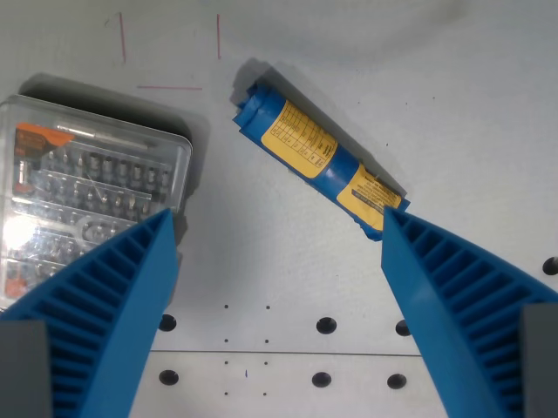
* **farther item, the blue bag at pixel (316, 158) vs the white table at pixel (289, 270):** The white table.
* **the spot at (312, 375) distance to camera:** 47.9 cm.
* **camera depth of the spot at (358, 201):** 38.3 cm.
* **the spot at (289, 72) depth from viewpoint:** 37.3 cm.
